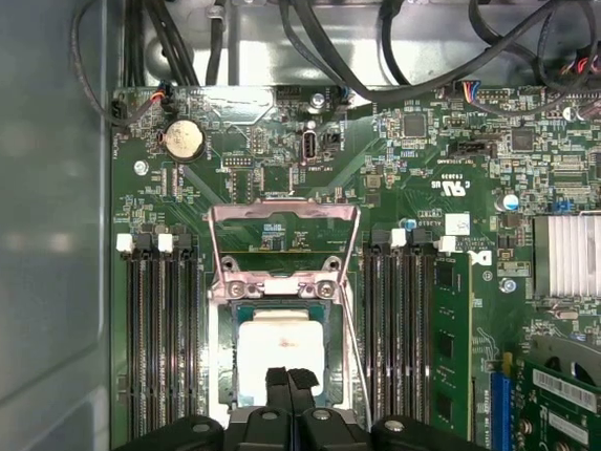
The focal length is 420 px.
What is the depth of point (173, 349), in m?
0.22
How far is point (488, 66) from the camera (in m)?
0.23
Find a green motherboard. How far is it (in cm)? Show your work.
Position in the image: (438, 186)
Edge pixels: (111, 277), (558, 280)
Size in the image = sqrt((558 - 111)**2 + (280 - 277)**2) = 447 px
Physical size ~ 23.2 cm
Depth = focal length * physical size / size in the image = 420 * 23.2 / 447 = 21.8 cm
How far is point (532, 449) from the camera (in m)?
0.19
